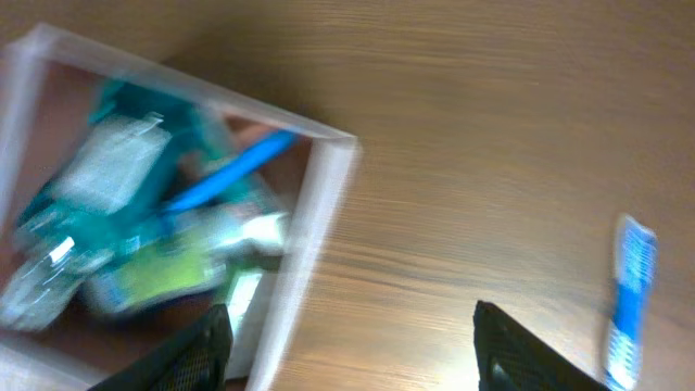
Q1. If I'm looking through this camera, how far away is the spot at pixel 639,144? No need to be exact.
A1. roughly 25 centimeters

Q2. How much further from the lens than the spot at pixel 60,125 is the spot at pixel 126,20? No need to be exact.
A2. roughly 5 centimeters

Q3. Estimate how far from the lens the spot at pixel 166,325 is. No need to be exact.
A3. roughly 29 centimeters

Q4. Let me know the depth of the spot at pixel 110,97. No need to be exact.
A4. roughly 25 centimeters

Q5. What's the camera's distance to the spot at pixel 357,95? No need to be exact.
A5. roughly 27 centimeters

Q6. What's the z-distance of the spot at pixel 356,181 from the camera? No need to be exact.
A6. roughly 28 centimeters

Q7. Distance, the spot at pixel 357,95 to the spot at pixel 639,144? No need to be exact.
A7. roughly 21 centimeters

